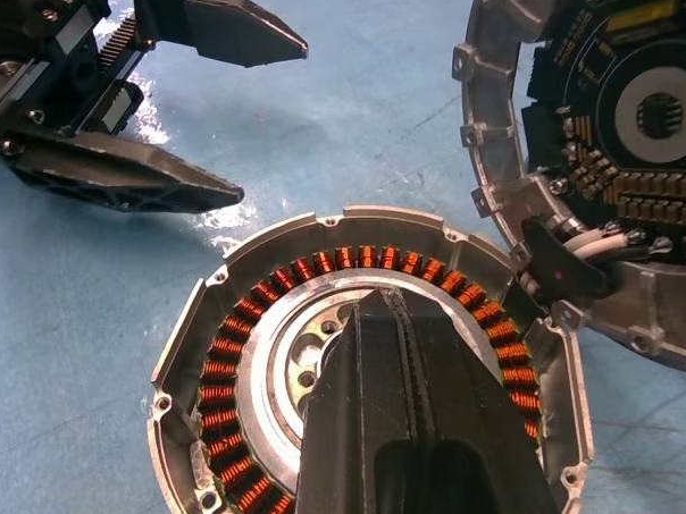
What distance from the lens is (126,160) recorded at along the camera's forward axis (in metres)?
0.121

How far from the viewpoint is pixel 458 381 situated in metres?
0.067

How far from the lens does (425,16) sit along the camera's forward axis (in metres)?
0.264

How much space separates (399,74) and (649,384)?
0.174 meters

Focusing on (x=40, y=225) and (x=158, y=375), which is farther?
(x=40, y=225)

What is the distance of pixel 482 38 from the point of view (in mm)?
101

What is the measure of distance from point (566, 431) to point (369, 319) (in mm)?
49

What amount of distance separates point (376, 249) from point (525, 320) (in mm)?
44

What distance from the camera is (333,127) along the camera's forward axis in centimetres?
20.5

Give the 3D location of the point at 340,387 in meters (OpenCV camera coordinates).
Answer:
(0.000, 0.020, 0.070)

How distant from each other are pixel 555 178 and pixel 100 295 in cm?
14.3

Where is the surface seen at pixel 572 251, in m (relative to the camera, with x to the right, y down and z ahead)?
(0.050, -0.001, 0.098)

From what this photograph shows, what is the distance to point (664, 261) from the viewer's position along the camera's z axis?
0.084 meters

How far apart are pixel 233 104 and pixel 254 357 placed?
0.496 feet

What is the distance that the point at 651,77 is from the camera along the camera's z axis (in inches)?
2.99

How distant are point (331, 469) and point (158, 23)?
17.3 cm

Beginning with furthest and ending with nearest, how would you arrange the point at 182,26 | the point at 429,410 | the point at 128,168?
the point at 182,26 → the point at 128,168 → the point at 429,410

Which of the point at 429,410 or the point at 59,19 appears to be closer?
the point at 429,410

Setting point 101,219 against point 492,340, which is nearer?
point 492,340

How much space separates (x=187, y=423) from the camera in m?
0.102

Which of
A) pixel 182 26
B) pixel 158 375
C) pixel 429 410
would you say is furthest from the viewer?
pixel 182 26

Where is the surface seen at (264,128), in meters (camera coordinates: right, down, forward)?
(-0.036, -0.059, 0.206)

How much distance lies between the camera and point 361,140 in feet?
0.653
